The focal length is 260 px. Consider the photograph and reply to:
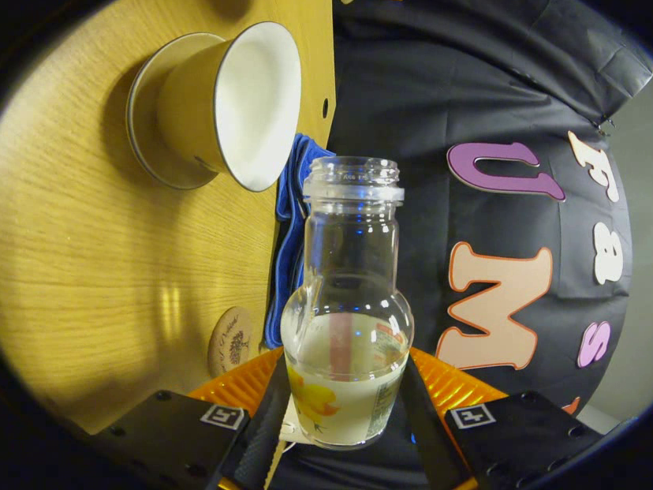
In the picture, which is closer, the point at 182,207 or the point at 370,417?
the point at 370,417

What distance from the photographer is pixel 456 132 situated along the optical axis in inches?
22.83

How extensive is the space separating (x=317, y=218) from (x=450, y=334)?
22.37 inches

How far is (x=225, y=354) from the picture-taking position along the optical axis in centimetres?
21.4

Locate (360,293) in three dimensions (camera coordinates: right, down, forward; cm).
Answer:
(1.2, 2.0, 8.7)

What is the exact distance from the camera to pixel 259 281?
1.041 feet

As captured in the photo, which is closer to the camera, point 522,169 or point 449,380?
point 449,380

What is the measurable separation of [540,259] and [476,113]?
539 millimetres

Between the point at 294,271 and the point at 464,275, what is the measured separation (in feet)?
1.351

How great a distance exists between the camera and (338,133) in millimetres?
624

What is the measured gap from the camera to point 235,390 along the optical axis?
8.3 cm

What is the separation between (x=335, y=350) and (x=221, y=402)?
0.053m

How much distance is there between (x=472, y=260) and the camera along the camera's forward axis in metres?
0.527

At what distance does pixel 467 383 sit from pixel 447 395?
1.3 cm

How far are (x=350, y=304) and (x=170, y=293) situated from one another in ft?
0.440

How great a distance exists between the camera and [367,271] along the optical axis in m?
0.087

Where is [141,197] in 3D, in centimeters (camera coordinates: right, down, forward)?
(-10.7, -2.9, 11.3)

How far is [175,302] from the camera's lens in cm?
15.4

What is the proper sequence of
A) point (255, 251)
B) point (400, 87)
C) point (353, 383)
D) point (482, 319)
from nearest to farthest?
point (353, 383) → point (255, 251) → point (482, 319) → point (400, 87)

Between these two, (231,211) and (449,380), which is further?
(231,211)

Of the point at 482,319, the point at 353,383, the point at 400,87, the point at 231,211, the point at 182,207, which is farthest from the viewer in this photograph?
the point at 400,87

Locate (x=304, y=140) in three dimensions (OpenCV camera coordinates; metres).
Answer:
(-0.038, -0.184, 0.362)

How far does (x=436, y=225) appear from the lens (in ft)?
1.821
